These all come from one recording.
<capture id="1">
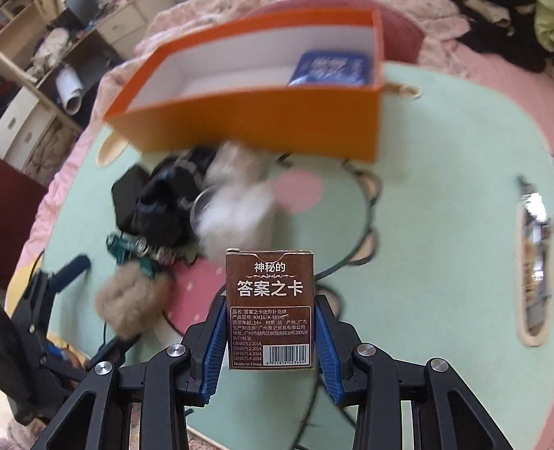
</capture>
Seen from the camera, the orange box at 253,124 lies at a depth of 6 inches.
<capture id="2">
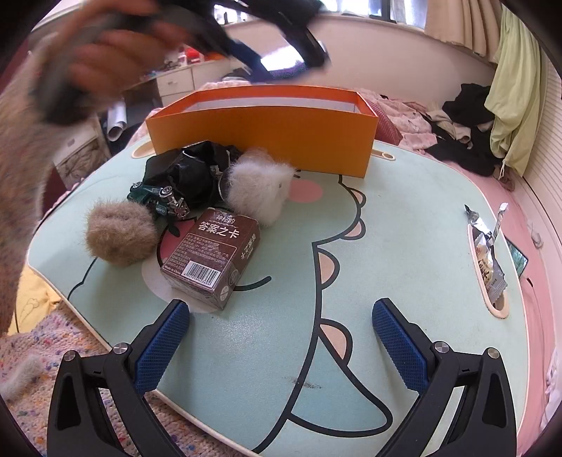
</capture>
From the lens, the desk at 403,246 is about 6 inches away.
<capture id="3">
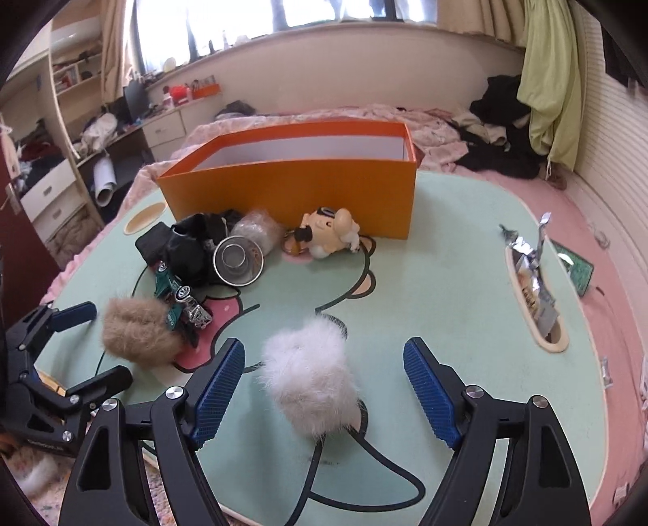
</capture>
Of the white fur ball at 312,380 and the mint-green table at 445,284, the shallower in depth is the white fur ball.
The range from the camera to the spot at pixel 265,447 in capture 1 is 4 inches.
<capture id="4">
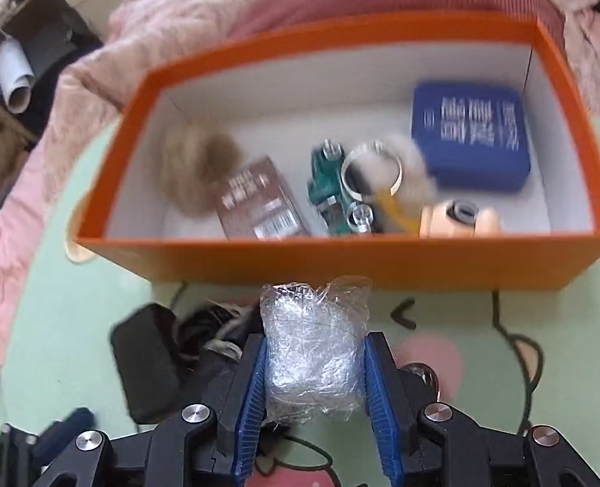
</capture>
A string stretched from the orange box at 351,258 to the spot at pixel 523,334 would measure 4 inches.
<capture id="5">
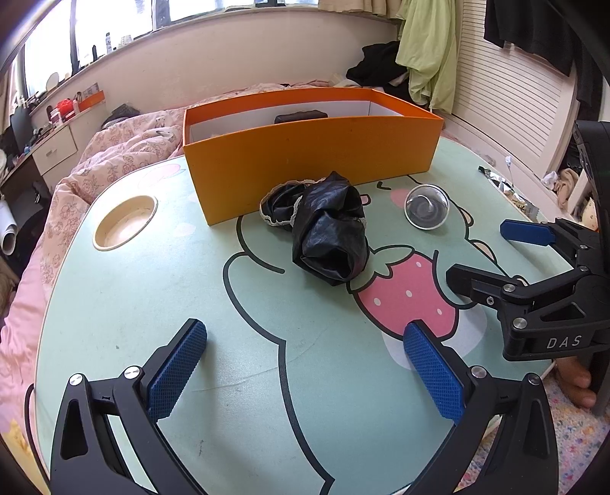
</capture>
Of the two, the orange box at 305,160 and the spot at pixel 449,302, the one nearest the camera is the spot at pixel 449,302.
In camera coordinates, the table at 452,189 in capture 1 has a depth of 6 inches.
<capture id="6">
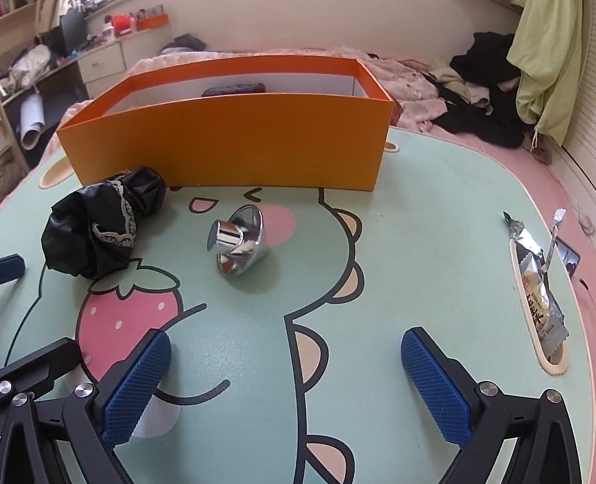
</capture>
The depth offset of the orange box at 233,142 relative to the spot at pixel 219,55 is -24 inches.
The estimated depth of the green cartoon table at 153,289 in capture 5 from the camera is 5 inches.
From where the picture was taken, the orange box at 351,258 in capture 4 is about 5 inches away.
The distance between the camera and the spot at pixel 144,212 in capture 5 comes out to 8 inches.
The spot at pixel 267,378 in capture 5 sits 4 inches from the camera.
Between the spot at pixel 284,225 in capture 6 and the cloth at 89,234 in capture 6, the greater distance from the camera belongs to the spot at pixel 284,225 in capture 6.
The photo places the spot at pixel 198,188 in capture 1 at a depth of 6 inches.
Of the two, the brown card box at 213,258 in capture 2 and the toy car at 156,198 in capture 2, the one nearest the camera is the brown card box.
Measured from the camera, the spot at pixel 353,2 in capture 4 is 9 inches away.
